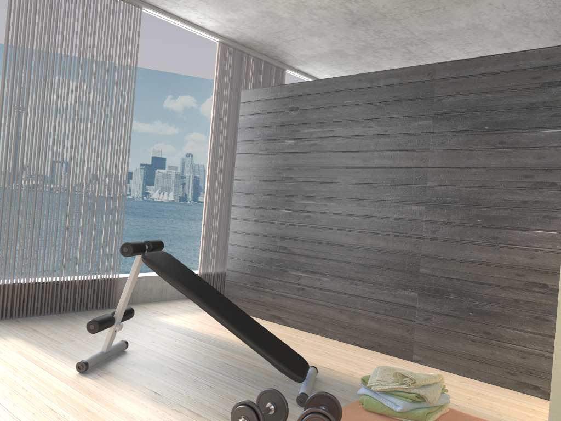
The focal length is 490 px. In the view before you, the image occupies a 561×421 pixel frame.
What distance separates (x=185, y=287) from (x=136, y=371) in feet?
1.97

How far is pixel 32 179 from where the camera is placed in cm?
377

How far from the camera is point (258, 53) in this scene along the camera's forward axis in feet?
18.1

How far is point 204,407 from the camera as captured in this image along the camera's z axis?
2394 mm

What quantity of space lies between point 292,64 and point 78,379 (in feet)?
14.3

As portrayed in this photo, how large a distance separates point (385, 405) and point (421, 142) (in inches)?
73.9

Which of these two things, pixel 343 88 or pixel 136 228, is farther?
pixel 136 228

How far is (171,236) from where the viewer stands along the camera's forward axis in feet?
109

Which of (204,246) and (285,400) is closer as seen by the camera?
(285,400)

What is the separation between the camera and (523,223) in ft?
9.98

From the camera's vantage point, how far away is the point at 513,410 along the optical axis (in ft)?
8.82

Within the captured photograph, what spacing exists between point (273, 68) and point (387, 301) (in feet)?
10.9

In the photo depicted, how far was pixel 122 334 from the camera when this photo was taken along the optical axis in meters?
3.55

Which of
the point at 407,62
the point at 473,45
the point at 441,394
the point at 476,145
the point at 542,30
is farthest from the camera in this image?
the point at 407,62

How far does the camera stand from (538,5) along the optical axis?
150 inches

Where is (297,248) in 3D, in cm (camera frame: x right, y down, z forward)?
(14, 32, 420)

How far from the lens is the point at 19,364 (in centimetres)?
276

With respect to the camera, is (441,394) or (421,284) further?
(421,284)

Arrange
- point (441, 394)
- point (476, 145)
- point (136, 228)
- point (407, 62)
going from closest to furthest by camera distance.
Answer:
point (441, 394) → point (476, 145) → point (407, 62) → point (136, 228)

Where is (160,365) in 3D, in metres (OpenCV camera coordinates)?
(-0.73, 0.94, 2.95)

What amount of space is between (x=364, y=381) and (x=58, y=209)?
2.77 metres

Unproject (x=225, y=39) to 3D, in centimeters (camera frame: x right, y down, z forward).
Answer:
(-58, -180, 512)

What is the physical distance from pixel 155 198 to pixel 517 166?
3143cm
